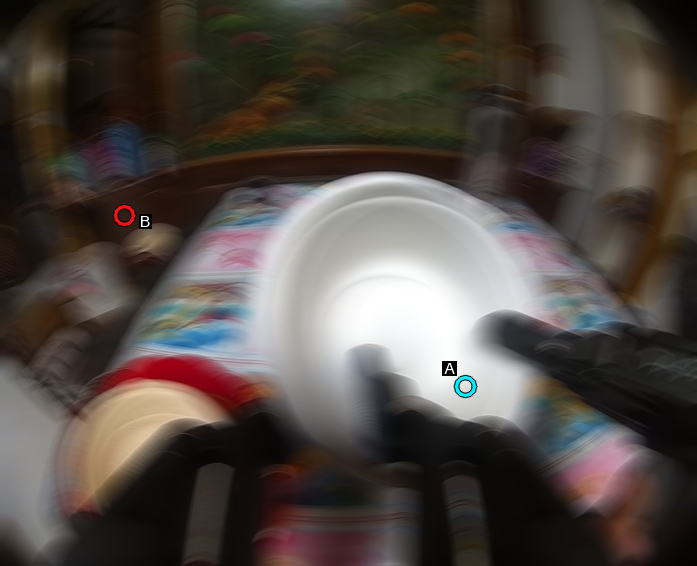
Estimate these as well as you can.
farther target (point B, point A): point B
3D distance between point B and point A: 170.3 centimeters
